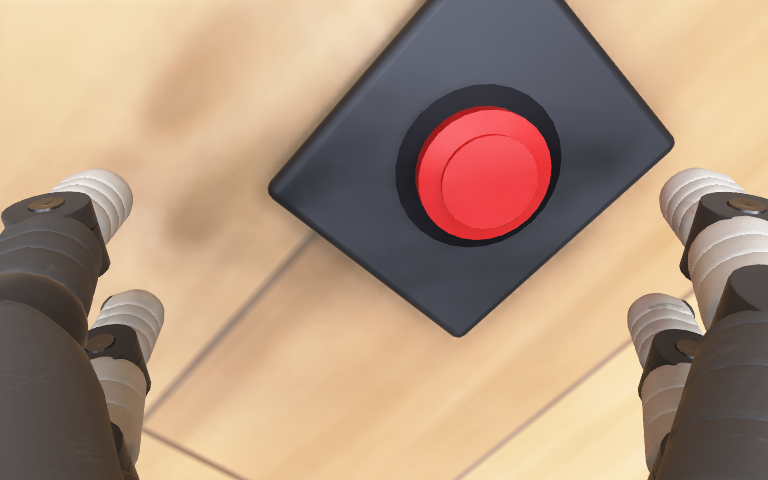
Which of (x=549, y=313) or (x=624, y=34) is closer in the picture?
(x=624, y=34)

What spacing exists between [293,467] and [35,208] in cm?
16.4

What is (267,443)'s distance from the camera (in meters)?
0.215

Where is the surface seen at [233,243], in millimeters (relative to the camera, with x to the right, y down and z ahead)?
(-52, 1, 174)

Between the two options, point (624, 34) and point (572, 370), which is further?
point (572, 370)

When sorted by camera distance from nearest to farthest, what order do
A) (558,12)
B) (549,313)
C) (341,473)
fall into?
(558,12)
(549,313)
(341,473)

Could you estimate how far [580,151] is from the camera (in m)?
0.157

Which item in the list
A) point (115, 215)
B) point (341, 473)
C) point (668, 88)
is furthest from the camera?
point (341, 473)

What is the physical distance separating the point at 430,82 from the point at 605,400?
0.165 metres

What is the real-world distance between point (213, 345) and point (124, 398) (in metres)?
0.083

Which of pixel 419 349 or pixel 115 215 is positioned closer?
pixel 115 215

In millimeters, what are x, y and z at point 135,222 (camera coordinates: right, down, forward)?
(-83, -6, 167)

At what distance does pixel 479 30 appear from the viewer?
139 mm

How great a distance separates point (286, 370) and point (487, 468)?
0.109 metres

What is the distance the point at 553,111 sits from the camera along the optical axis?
0.151m

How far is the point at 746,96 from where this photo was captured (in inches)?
6.67

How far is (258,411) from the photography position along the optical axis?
207 millimetres

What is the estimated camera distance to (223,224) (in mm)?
171

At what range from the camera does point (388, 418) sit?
0.706ft

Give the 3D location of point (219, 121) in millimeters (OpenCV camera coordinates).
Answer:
(-51, -37, 156)

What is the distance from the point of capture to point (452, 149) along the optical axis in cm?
14.1

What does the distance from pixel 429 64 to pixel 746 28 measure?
10.6cm

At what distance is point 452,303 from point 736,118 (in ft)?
0.382
